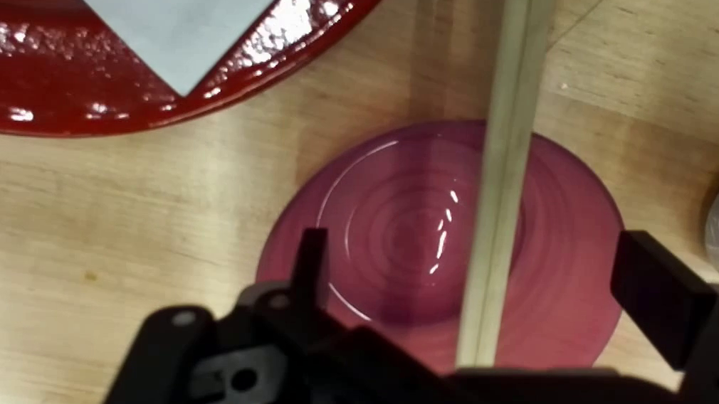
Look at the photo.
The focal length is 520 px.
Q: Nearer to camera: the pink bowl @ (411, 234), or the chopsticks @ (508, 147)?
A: The chopsticks
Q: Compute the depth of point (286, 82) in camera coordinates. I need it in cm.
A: 18.1 cm
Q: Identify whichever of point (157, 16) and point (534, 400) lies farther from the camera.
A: Point (157, 16)
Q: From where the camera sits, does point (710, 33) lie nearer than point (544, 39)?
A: No
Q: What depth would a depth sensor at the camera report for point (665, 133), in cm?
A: 19.6 cm
